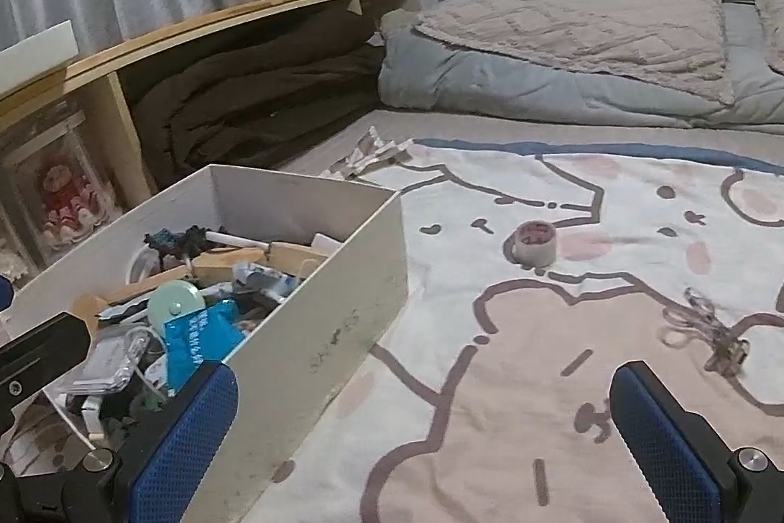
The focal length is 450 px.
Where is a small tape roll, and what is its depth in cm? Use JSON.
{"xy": [535, 240], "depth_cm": 43.7}
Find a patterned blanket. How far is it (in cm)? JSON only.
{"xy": [463, 520], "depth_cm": 22.4}
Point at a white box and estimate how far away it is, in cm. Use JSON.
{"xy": [312, 344], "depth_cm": 29.2}
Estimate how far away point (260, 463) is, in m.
0.255
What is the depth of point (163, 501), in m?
0.063
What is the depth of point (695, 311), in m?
0.329
